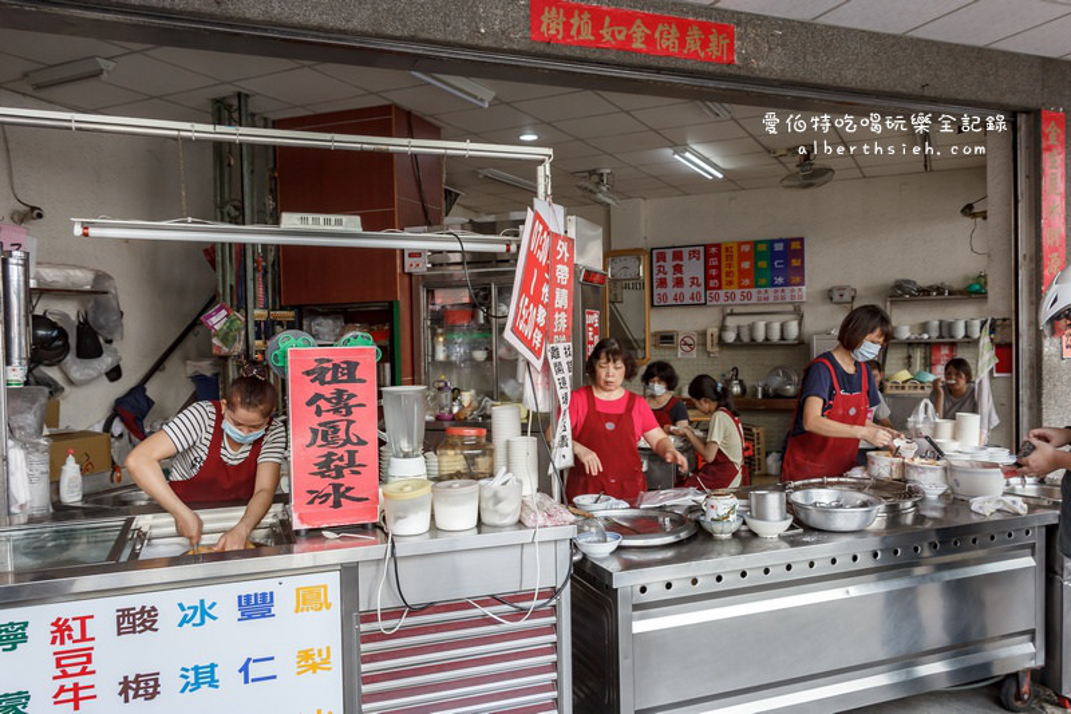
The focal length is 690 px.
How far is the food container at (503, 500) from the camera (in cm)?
224.4
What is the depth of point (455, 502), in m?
2.19
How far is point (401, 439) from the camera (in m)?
2.33
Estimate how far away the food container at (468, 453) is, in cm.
244.9
